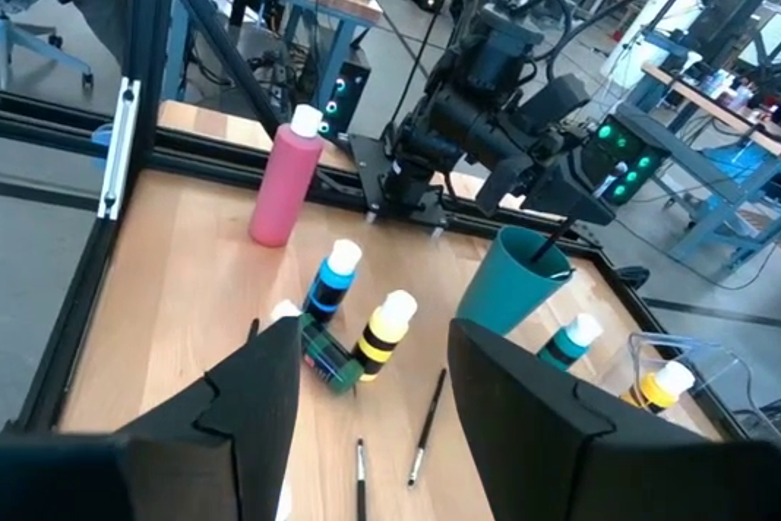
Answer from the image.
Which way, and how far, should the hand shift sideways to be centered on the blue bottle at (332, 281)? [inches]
left by 0.6
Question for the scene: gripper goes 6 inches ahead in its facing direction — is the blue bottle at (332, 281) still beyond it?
Yes.
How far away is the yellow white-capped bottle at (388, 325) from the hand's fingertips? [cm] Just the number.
30.4
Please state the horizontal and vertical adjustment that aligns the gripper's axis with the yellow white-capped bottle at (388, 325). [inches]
right by 1.3, then down by 5.6
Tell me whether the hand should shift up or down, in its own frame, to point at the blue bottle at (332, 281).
down
